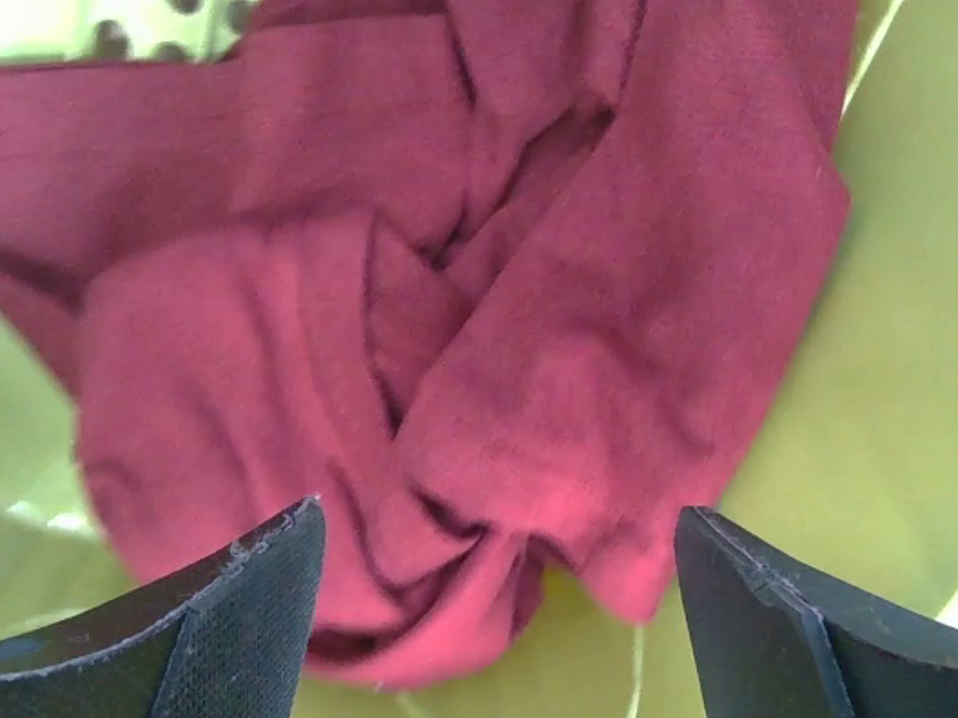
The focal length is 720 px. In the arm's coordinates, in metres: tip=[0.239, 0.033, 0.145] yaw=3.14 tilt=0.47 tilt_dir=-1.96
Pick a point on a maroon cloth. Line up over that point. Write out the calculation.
Maroon cloth: at (459, 269)
Spot straight below the gripper: (479, 448)
Offset right in the image: about 0.002 m
Offset up in the image: about 0.036 m
Image right, in the arm's axes = (cos(yaw), sin(yaw)) = (cos(3.14), sin(3.14)) = (-1.000, 0.002)
Image up, in the arm's axes = (-sin(yaw), cos(yaw)) = (-0.002, -1.000)
Move = offset right * image right + offset up * image up = 0.002 * (-1.000, 0.002) + 0.036 * (-0.002, -1.000) = (-0.002, -0.036) m
Target = tip + move = (0.239, 0.033) + (-0.002, -0.036) = (0.237, -0.003) m
Length of the move = sqrt((-0.002)^2 + (-0.036)^2) = 0.036 m
Lined up before moving (within 0.02 m)? 0.036 >= 0.02, so no
